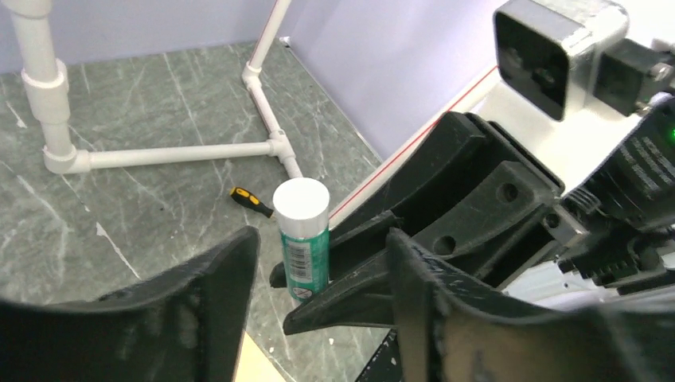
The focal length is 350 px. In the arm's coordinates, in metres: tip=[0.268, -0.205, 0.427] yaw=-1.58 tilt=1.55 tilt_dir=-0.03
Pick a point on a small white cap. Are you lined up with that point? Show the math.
Small white cap: pixel (301, 199)
Where the gripper would land, going straight down: (167, 376)
Gap right in the picture ≈ -0.022 m (measured in the arm's xy plane; from this camera angle, the point appears right of the landing spot)
Gap up in the picture ≈ -0.007 m (measured in the arm's xy plane; from this camera angle, the point appears above the landing spot)
Picture right, in the arm's axes = (cos(yaw), sin(yaw)) = (cos(-1.58), sin(-1.58)) = (-0.009, -1.000)
Picture up, in the arm's axes = (-sin(yaw), cos(yaw)) = (1.000, -0.009)
Move = gap right × picture right + gap up × picture up = -0.022 × (-0.009, -1.000) + (-0.007) × (1.000, -0.009) = (-0.007, 0.022) m
Goal = tip + move = (0.268, -0.205) + (-0.007, 0.022) = (0.261, -0.183) m
Distance to move = √((-0.007)² + 0.022²) = 0.023 m
Lined up (within 0.02 m)? 0.023 ≥ 0.02, so no
